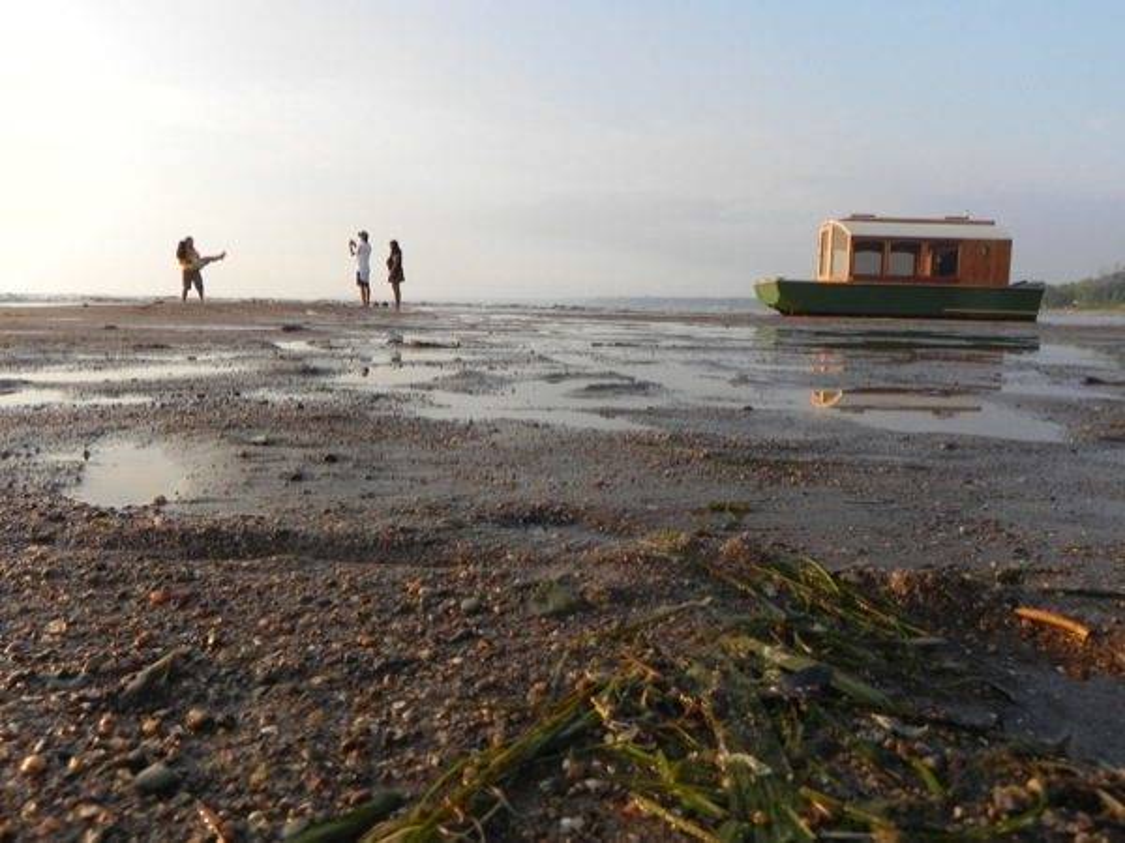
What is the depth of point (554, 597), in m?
2.659
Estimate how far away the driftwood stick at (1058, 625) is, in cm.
260.4
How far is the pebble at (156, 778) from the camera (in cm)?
174.9
